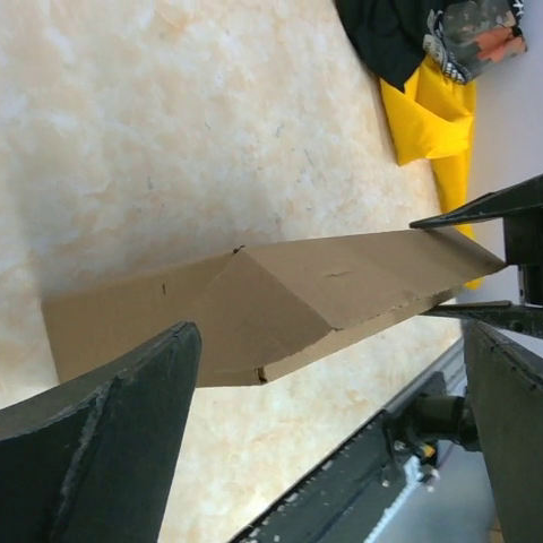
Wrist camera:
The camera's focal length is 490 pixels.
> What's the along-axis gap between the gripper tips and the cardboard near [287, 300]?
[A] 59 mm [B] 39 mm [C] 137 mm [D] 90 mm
[B]
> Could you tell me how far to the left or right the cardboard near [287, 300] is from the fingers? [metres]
0.017 m to the left
